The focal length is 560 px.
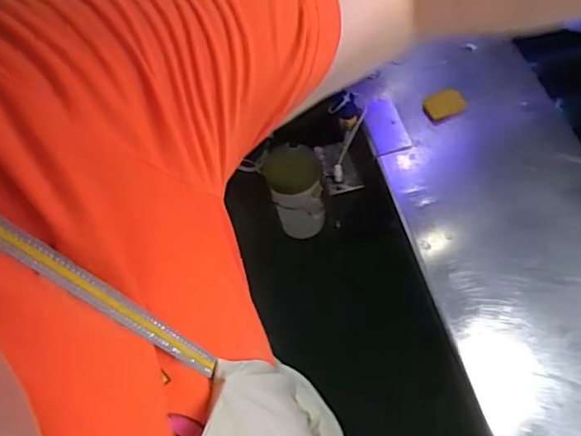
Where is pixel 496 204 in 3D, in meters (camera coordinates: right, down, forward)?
(0.242, -0.016, 0.654)

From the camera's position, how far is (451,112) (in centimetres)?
72.0

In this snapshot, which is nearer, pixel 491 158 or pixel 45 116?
pixel 45 116

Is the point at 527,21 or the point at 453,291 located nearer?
the point at 527,21

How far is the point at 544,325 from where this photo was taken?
1.862 ft

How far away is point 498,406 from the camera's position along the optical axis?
0.539m

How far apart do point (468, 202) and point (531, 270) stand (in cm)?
10.8

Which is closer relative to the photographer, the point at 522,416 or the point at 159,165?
the point at 159,165

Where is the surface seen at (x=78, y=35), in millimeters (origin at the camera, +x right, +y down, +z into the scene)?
(-75, -65, 196)

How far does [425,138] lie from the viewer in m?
0.712

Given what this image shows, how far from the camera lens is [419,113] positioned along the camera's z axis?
2.415ft

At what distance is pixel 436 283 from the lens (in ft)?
2.026

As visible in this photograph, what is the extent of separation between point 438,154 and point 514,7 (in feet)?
1.392

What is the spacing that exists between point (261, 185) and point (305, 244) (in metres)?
0.124

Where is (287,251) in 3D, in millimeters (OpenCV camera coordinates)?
(-5, 57, 946)

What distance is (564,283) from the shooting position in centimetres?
59.0

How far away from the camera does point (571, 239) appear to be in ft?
2.012

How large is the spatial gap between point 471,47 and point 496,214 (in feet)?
0.905

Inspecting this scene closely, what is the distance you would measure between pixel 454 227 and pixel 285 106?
0.432 metres

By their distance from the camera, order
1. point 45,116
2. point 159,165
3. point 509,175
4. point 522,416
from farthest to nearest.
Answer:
1. point 509,175
2. point 522,416
3. point 159,165
4. point 45,116

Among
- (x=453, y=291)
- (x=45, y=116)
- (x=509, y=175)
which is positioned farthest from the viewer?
(x=509, y=175)

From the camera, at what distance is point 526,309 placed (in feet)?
1.907
